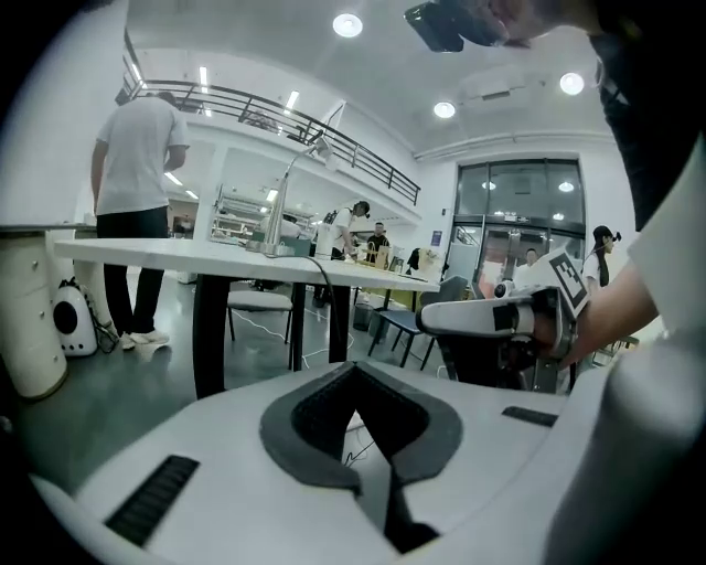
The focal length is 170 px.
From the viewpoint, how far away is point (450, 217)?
420.2 centimetres

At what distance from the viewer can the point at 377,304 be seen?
258.9 cm

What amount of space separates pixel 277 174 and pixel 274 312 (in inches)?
123.23

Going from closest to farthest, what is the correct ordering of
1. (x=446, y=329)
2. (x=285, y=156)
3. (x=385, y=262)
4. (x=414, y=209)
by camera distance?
(x=446, y=329)
(x=385, y=262)
(x=285, y=156)
(x=414, y=209)

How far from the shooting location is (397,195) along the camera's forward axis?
4176mm

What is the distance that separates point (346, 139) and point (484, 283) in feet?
15.90

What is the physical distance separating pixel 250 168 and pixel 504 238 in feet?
19.91

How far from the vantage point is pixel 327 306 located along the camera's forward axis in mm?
2531

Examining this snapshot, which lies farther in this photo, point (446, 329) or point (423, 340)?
point (423, 340)

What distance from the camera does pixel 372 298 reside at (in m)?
2.69

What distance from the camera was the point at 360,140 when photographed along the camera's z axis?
3.49m

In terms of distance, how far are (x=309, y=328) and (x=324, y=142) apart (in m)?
1.57

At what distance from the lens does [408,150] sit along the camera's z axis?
14.756ft

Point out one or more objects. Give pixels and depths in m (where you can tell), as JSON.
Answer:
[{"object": "lamp", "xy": [277, 209], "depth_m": 0.450}, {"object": "white bench", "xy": [167, 253]}]

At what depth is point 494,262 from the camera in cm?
342.1

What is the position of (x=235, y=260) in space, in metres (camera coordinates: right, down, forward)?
(-0.121, -0.021, 0.151)

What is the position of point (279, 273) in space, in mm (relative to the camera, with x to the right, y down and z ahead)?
(-81, -9, 176)

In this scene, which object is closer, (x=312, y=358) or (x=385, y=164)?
(x=312, y=358)
